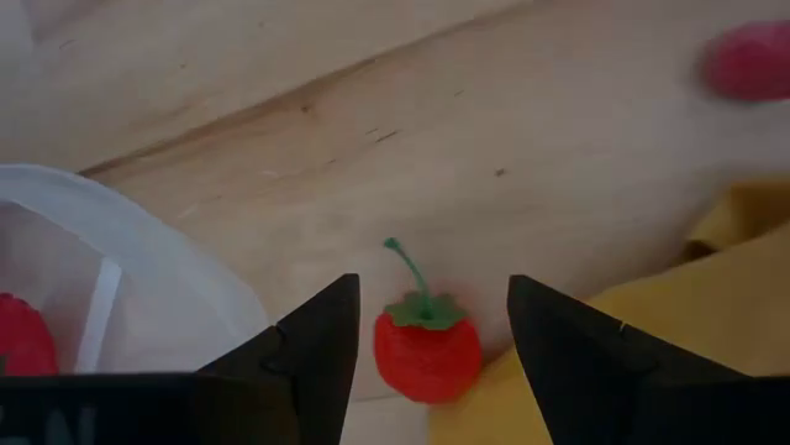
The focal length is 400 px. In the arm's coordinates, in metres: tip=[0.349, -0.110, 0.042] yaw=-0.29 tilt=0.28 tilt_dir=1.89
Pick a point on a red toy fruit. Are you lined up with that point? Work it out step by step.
Red toy fruit: at (426, 341)
Where the gripper would land: (444, 259)
Error right in the image ≈ -0.005 m
Error up in the image ≈ -0.025 m
Image right, in the arm's axes = (cos(yaw), sin(yaw)) = (cos(-0.29), sin(-0.29)) = (0.958, -0.286)
Image up, in the arm's axes = (-sin(yaw), cos(yaw)) = (0.286, 0.958)
Move = error right * image right + error up * image up = -0.005 * (0.958, -0.286) + (-0.025) * (0.286, 0.958) = (-0.012, -0.023) m
Goal = tip + move = (0.349, -0.110) + (-0.012, -0.023) = (0.337, -0.133) m
Length of the move = sqrt((-0.012)^2 + (-0.023)^2) = 0.026 m
Lined up (within 0.02 m)? 0.026 >= 0.02, so no
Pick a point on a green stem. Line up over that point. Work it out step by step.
Green stem: at (390, 242)
Where the gripper would land: (444, 259)
Error right in the image ≈ -0.023 m
Error up in the image ≈ 0.006 m
Image right, in the arm's axes = (cos(yaw), sin(yaw)) = (cos(-0.29), sin(-0.29)) = (0.958, -0.286)
Image up, in the arm's axes = (-sin(yaw), cos(yaw)) = (0.286, 0.958)
Move = error right * image right + error up * image up = -0.023 * (0.958, -0.286) + 0.006 * (0.286, 0.958) = (-0.020, 0.012) m
Goal = tip + move = (0.349, -0.110) + (-0.020, 0.012) = (0.329, -0.098) m
Length of the move = sqrt((-0.020)^2 + 0.012^2) = 0.023 m
Lined up before moving (within 0.02 m)? 0.023 >= 0.02, so no
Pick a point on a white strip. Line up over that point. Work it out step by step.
White strip: at (108, 279)
Where the gripper would land: (444, 259)
Error right in the image ≈ -0.169 m
Error up in the image ≈ -0.018 m
Image right, in the arm's axes = (cos(yaw), sin(yaw)) = (cos(-0.29), sin(-0.29)) = (0.958, -0.286)
Image up, in the arm's axes = (-sin(yaw), cos(yaw)) = (0.286, 0.958)
Move = error right * image right + error up * image up = -0.169 * (0.958, -0.286) + (-0.018) * (0.286, 0.958) = (-0.167, 0.031) m
Goal = tip + move = (0.349, -0.110) + (-0.167, 0.031) = (0.182, -0.079) m
Length of the move = sqrt((-0.167)^2 + 0.031^2) = 0.170 m
Lined up before moving (within 0.02 m)? 0.170 >= 0.02, so no
